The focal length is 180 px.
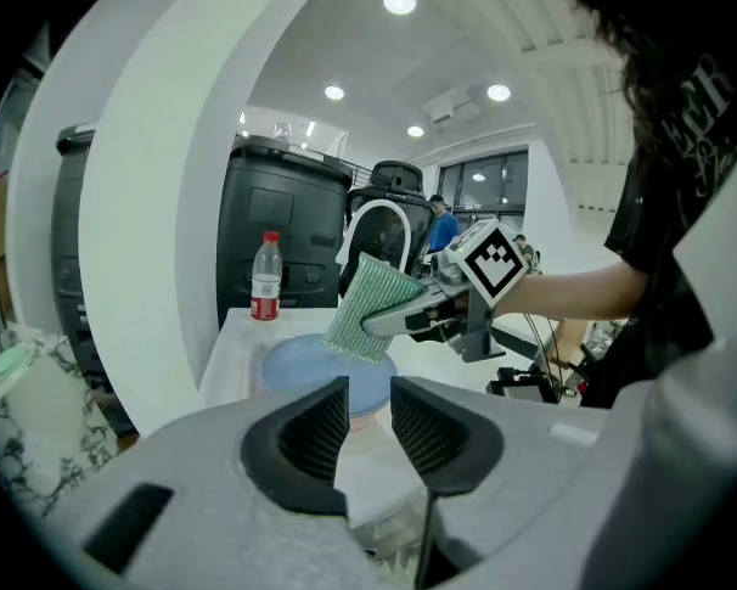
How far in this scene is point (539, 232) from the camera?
3.210 m

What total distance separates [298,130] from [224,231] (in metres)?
6.299

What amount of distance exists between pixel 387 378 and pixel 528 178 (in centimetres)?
580.6

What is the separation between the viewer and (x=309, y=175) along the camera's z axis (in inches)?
24.11

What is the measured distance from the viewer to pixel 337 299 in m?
0.859

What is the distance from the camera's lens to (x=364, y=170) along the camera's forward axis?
541.6 cm

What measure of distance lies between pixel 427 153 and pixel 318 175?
678.8cm

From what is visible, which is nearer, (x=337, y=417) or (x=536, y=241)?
(x=337, y=417)

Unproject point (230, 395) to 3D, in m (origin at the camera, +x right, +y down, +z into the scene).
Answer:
(-0.200, 0.148, 0.212)

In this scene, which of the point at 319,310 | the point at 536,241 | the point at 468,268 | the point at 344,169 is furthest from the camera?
the point at 536,241

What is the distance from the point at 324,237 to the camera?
73.2cm

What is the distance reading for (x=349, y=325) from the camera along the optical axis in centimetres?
22.0

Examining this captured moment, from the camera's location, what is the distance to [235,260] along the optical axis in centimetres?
56.3

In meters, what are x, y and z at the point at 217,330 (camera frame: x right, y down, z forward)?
(-0.426, 0.103, 0.431)

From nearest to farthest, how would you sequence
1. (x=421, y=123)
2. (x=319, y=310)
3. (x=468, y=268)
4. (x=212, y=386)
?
(x=468, y=268) → (x=212, y=386) → (x=319, y=310) → (x=421, y=123)

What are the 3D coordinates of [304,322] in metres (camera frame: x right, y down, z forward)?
(-0.169, 0.075, 0.470)

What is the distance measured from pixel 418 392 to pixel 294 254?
696 mm

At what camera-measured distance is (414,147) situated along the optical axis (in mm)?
5369

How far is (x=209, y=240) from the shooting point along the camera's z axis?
33.2 centimetres

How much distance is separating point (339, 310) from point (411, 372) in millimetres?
264

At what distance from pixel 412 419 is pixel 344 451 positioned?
0.600 ft

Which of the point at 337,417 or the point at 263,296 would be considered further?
the point at 263,296

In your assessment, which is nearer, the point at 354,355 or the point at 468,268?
the point at 468,268
